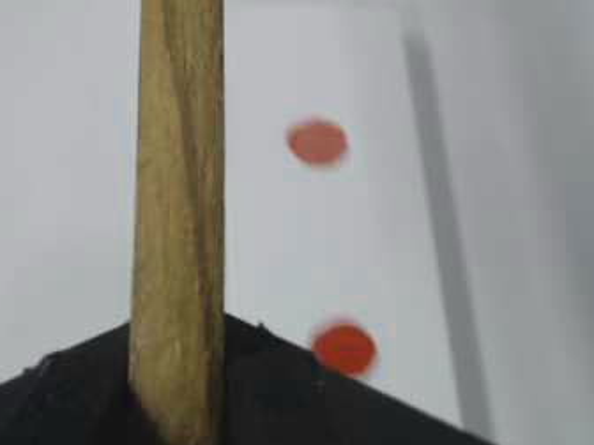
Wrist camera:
Input: nearer the camera? the spot at pixel (327, 279) or the spot at pixel (41, 429)
Output: the spot at pixel (41, 429)
Input: What's the camera's distance to the spot at pixel (174, 216)?
Output: around 121 mm
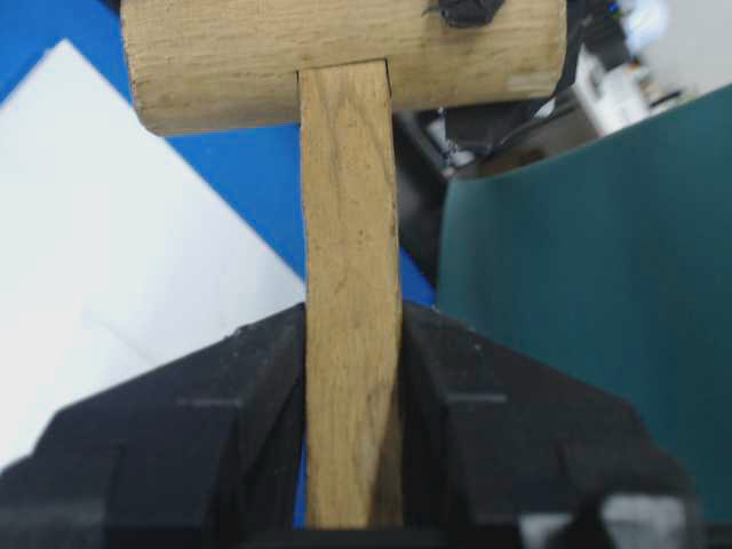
Input: nearer the camera? the spot at pixel (652, 292) or the spot at pixel (329, 506)
Output: the spot at pixel (329, 506)
Input: What's the camera's distance to the spot at pixel (358, 471)?
Output: around 120 mm
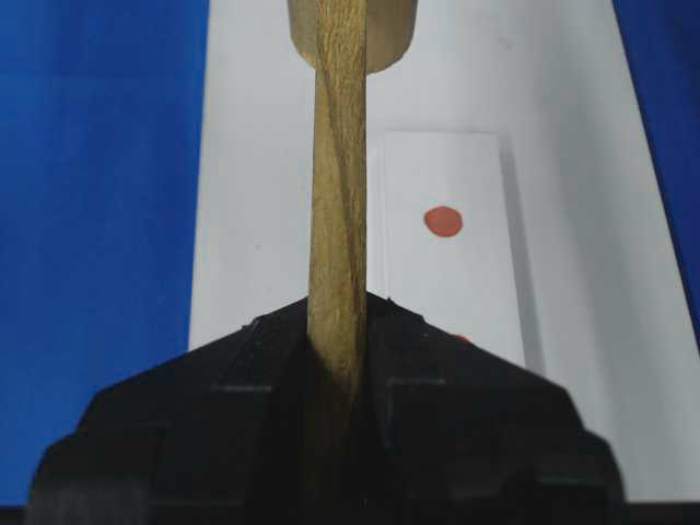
Input: nearer the camera? the spot at pixel (143, 131) or the spot at pixel (334, 89)
Output: the spot at pixel (334, 89)
Input: What's the camera's distance to the spot at pixel (282, 235)?
Output: around 329 mm
